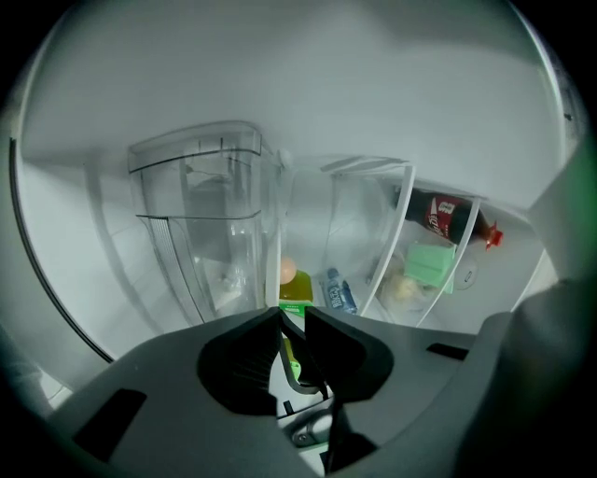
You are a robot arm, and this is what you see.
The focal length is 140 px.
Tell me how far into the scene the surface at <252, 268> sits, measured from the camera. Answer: 14 centimeters
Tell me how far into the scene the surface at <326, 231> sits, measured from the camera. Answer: 46 centimeters
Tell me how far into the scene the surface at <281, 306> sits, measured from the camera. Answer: 30 centimeters
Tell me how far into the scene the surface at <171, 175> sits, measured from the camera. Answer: 9 centimeters
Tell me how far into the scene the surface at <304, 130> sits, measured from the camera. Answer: 9 centimeters
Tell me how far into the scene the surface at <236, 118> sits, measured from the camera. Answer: 7 centimeters
